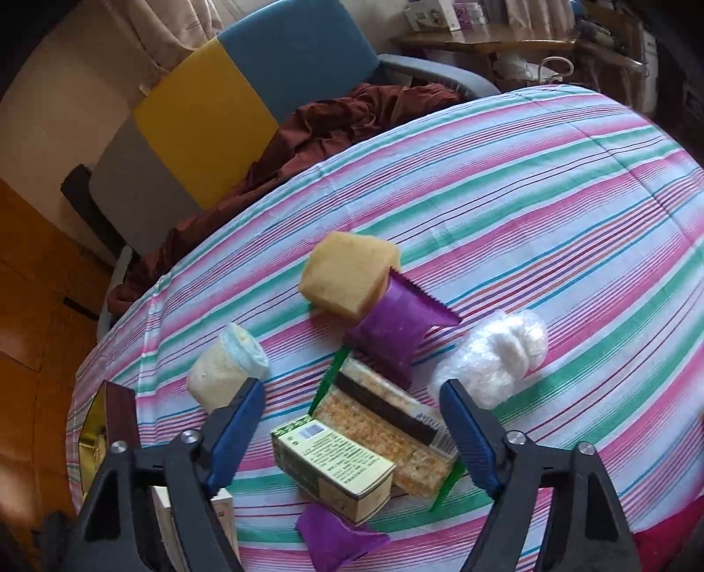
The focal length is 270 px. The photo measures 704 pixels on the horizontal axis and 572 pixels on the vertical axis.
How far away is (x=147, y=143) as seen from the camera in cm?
56.7

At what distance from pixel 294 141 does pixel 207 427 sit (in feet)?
1.571

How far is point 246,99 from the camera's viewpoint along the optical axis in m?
0.570

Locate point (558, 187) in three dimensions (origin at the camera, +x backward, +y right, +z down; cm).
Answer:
(-17.6, 19.2, -11.1)

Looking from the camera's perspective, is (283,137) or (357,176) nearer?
(357,176)

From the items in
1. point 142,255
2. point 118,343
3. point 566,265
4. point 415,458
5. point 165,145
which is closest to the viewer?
point 415,458

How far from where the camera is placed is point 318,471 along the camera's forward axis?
0.377 feet

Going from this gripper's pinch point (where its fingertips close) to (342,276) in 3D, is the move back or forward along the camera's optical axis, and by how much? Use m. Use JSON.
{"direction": "forward", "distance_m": 0.053}

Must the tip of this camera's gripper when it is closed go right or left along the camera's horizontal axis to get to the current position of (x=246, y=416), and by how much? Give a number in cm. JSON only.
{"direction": "left", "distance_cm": 3.9}

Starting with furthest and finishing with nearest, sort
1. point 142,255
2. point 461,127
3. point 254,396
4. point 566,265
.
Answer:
point 142,255
point 461,127
point 566,265
point 254,396

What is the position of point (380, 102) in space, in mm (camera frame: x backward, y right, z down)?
(-424, 60, -409)

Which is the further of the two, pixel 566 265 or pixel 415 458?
pixel 566 265

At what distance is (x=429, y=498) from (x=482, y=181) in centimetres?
25.4

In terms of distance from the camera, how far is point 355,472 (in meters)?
0.113

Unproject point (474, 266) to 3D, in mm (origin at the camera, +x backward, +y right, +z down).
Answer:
(-182, 91, -30)

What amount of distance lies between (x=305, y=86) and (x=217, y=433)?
2.792 feet

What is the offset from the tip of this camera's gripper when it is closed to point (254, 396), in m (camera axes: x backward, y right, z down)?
(0.031, -0.039, -0.002)

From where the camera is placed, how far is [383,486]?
113mm

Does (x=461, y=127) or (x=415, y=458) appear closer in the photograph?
(x=415, y=458)

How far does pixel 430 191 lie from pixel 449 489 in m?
0.237

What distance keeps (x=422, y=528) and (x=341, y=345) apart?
140 mm

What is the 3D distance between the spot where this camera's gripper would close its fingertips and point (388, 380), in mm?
41

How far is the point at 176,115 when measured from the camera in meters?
0.538

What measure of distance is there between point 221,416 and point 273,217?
27.6 centimetres

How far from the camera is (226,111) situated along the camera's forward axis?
58.1 cm

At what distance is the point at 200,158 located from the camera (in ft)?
2.178

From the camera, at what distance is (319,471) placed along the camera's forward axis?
0.376ft
